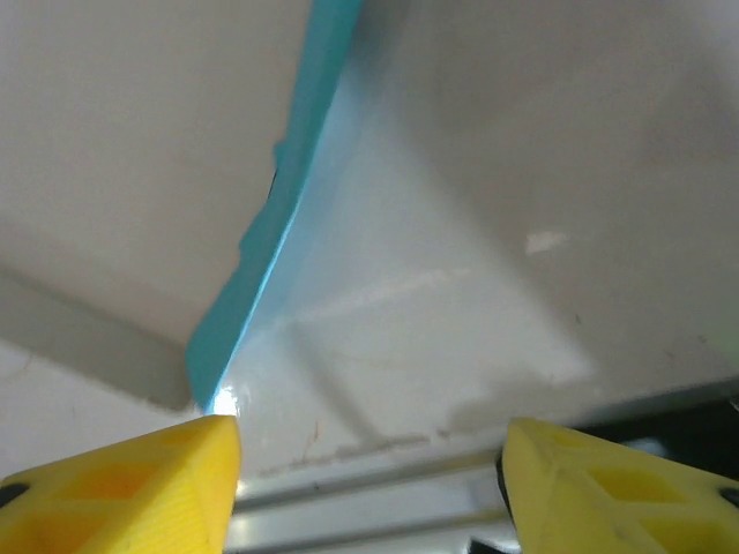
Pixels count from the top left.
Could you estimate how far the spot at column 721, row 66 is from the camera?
4.4 in
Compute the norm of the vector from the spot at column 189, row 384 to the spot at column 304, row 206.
3.0 in
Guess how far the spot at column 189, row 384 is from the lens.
6.3 in
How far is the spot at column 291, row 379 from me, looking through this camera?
6.6 in
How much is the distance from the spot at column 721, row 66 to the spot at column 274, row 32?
4.5 in
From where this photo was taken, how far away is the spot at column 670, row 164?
4.8 in
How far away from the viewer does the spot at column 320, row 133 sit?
5.2 in
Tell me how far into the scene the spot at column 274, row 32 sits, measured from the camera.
4.9 in
